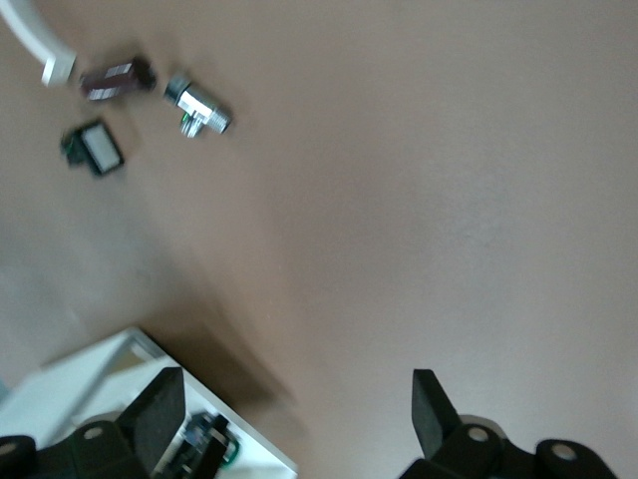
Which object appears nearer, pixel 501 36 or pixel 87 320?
pixel 501 36

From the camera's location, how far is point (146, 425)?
118mm

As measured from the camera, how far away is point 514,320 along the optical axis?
0.40 m

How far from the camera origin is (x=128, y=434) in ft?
0.37

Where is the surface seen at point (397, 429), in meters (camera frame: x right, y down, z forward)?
(0.111, 0.274, 0.568)

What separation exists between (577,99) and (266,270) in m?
0.33

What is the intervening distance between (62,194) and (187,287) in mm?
184

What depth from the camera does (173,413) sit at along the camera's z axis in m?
0.14

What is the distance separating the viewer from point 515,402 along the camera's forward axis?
47.6 centimetres

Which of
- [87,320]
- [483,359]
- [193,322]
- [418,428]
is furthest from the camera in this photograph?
[87,320]

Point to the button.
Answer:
[204,439]

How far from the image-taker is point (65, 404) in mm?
468

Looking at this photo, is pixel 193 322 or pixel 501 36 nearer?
pixel 501 36

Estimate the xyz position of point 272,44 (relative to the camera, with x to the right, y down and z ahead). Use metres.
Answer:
(-0.040, -0.159, 0.307)

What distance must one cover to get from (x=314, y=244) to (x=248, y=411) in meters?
0.38

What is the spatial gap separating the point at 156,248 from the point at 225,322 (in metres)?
0.13

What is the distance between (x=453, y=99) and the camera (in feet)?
0.98

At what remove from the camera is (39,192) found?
18.26 inches
